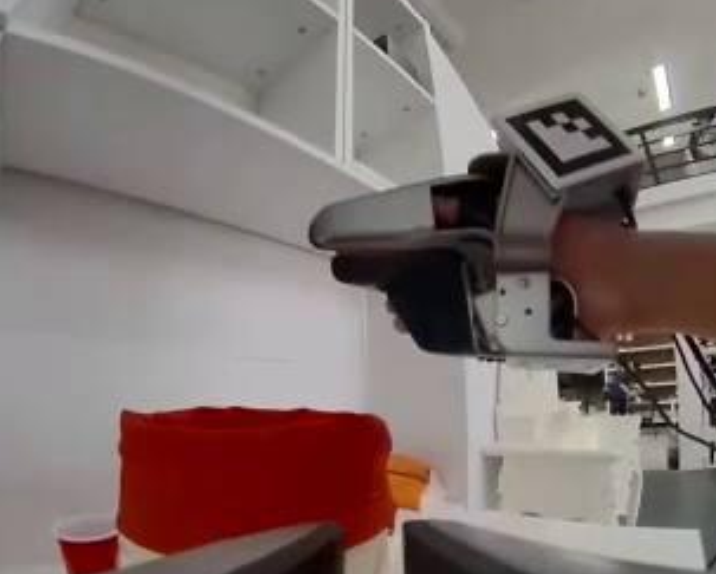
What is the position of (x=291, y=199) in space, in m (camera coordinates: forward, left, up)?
(0.509, 0.093, 0.126)

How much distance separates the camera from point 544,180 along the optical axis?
6.45 inches

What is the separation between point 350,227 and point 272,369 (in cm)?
44.1

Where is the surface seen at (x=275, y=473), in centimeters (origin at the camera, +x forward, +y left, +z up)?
(14.9, 3.9, -8.7)

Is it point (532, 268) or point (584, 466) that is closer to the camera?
point (532, 268)

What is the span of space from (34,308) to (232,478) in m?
0.398

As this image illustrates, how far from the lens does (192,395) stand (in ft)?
1.550

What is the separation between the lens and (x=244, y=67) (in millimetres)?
608

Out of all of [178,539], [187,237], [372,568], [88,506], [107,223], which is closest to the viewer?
[178,539]

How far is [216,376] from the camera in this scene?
0.506 meters

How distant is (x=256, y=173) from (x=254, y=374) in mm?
310

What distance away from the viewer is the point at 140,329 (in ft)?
1.447

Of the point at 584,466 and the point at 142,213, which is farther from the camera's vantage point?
the point at 584,466

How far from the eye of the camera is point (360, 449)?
17.4 cm

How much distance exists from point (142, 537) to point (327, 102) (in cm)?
54.6

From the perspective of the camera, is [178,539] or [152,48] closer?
[178,539]

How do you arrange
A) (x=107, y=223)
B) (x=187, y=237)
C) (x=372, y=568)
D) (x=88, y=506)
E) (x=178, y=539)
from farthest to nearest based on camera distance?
1. (x=187, y=237)
2. (x=107, y=223)
3. (x=88, y=506)
4. (x=372, y=568)
5. (x=178, y=539)

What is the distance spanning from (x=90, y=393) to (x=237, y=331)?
238mm

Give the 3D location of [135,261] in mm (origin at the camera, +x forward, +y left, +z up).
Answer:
(457, 310, 46)

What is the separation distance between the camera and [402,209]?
196mm

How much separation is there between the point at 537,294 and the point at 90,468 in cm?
50.8

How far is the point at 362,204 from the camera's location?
0.204 metres

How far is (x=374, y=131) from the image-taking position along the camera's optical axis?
0.797 m
